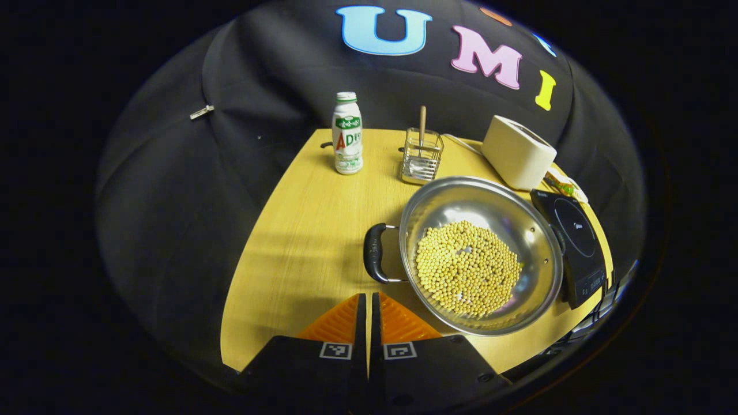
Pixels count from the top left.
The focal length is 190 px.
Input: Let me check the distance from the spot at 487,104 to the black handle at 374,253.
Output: 82.6 centimetres
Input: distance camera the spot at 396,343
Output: 6.8 centimetres
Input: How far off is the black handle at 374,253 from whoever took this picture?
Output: 18.2 centimetres
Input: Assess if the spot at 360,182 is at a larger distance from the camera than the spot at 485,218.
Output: yes
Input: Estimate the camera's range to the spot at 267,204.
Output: 31.9 centimetres
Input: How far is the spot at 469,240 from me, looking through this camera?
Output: 26.7 centimetres
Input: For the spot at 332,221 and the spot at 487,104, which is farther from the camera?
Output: the spot at 487,104
